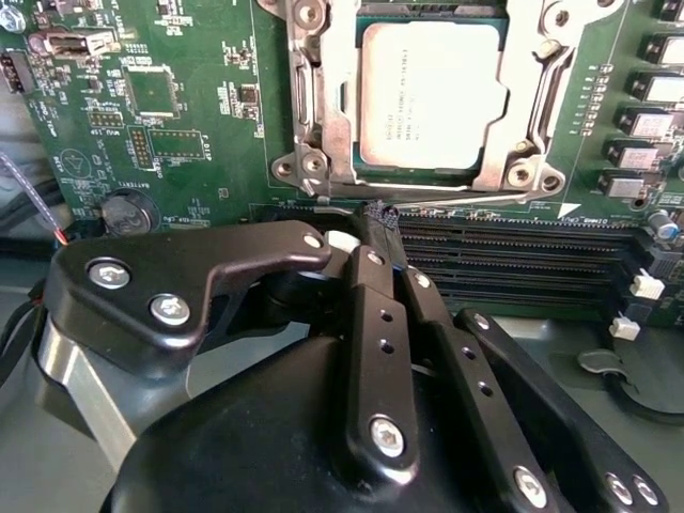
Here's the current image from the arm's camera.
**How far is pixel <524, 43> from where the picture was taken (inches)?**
5 inches

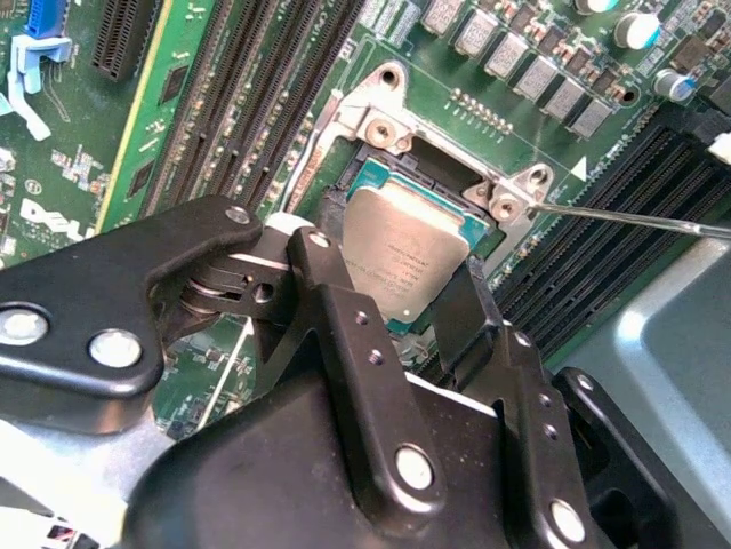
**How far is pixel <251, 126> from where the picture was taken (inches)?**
5 inches

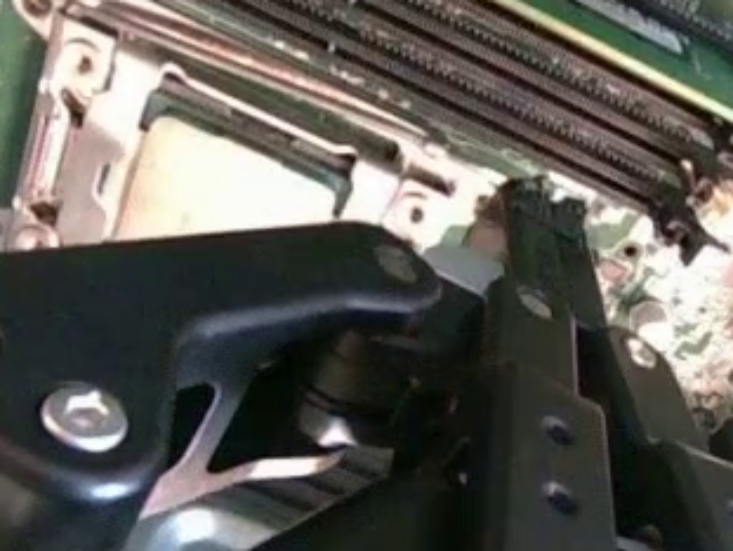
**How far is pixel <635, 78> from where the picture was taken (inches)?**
7 inches

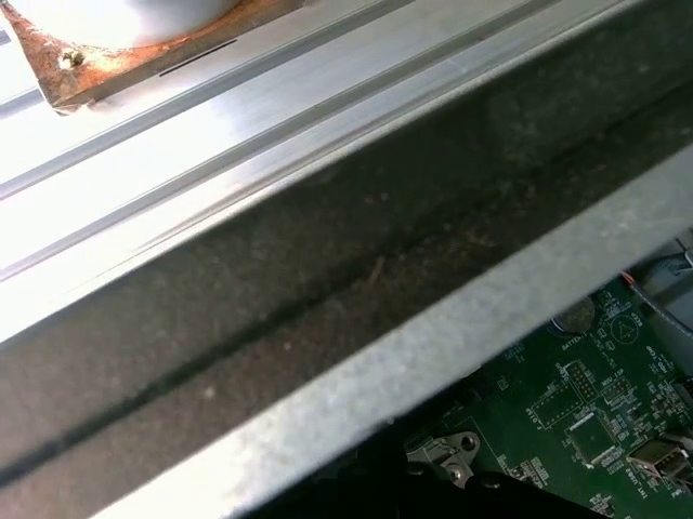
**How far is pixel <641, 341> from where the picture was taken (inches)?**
7 inches

